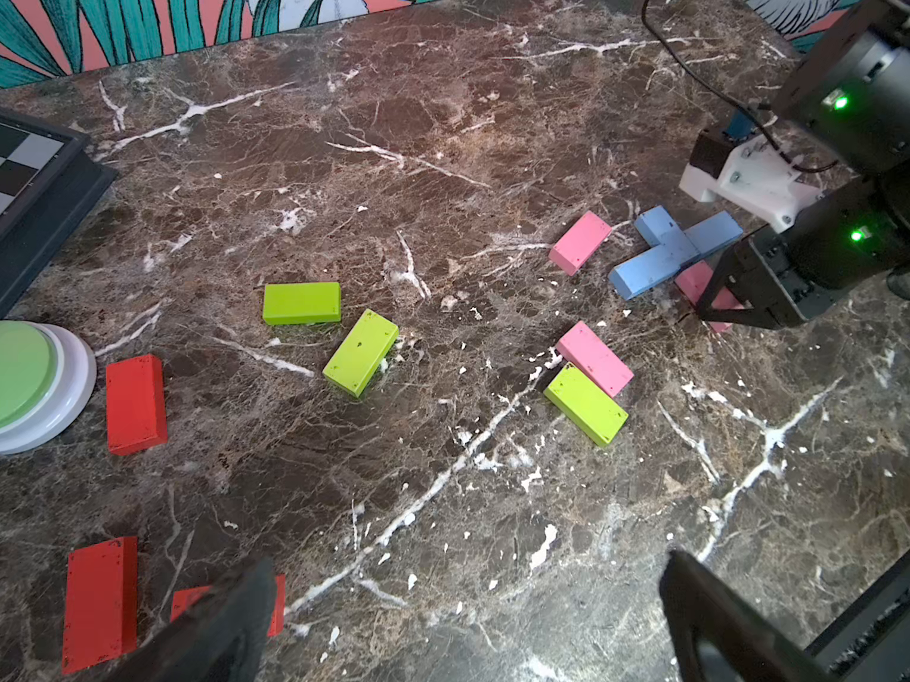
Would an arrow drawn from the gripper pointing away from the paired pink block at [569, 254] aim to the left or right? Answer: left
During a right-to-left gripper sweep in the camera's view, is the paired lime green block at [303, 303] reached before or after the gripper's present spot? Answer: after
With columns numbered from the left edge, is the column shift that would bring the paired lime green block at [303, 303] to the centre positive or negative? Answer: positive
